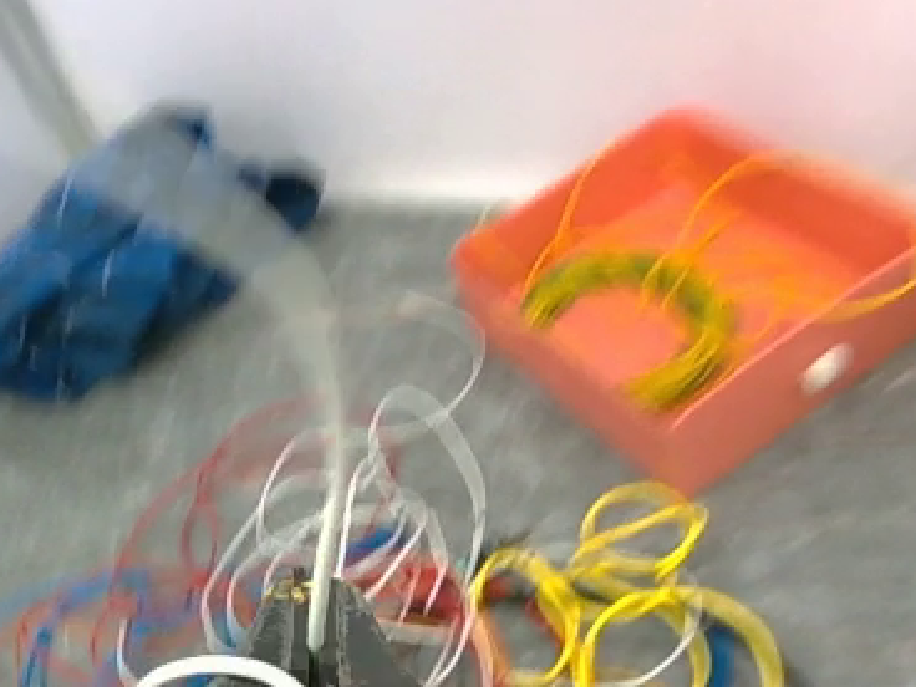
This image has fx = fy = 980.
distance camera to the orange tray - 56.2 centimeters.
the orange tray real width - 19.6 centimeters.
